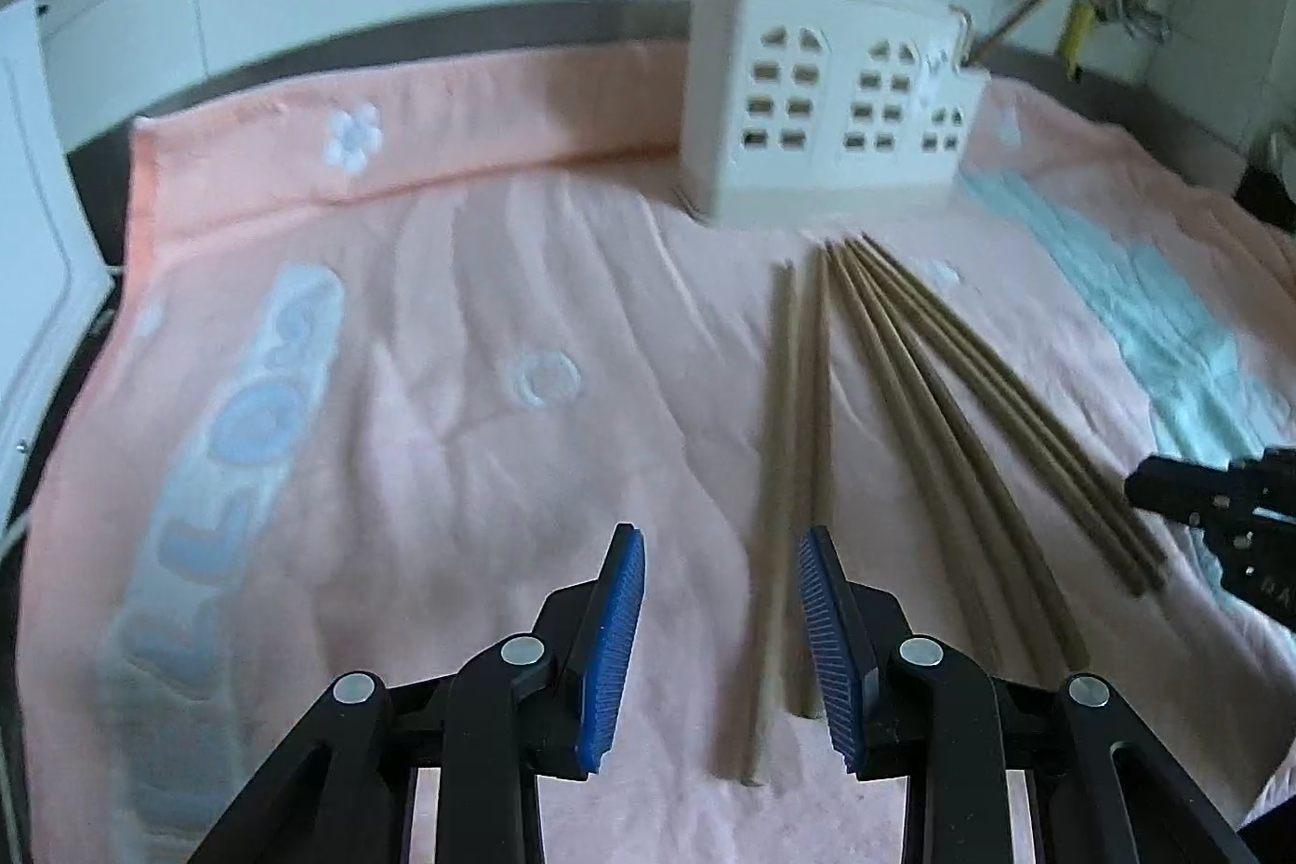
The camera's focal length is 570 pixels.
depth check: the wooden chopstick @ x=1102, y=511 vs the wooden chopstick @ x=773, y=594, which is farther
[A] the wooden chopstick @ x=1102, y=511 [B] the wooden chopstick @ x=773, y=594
[A] the wooden chopstick @ x=1102, y=511
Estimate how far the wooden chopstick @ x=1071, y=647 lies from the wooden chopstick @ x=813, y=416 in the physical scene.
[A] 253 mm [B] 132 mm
[B] 132 mm
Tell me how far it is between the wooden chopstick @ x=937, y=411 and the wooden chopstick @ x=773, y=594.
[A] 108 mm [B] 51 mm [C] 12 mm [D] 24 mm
[A] 108 mm
